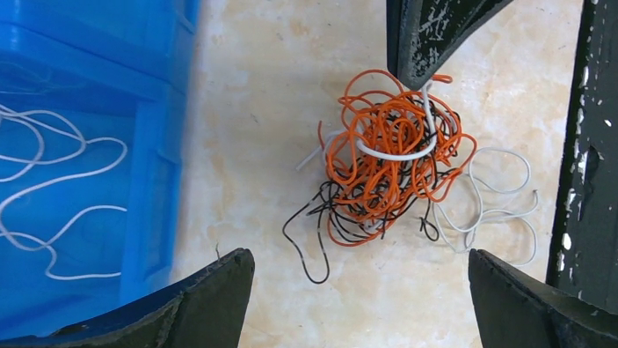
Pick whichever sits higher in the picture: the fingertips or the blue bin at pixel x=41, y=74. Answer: the blue bin at pixel x=41, y=74
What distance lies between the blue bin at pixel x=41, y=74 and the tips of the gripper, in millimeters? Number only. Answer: 176
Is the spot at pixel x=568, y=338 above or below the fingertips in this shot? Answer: below
